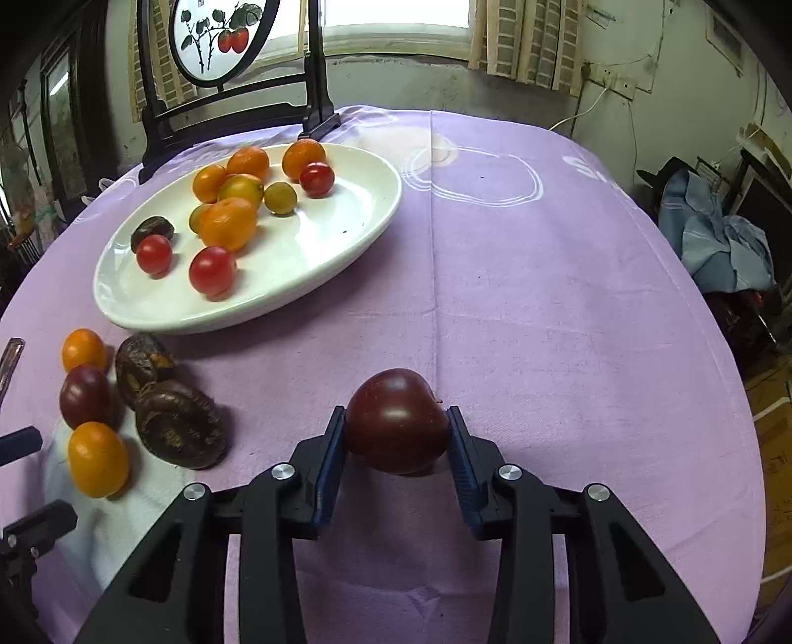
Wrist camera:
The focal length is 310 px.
What's the grasp width for the dark red tomato in millimeters? Digits only.
Answer:
38
Q: distance between the dark red tomato near (x=396, y=421) and the black framed stand near (x=239, y=121) in millimeters? Digits only.
Answer:
525
How far away does the black framed stand sit from the point where this was shot in millimeters? Digits only.
Answer:
355
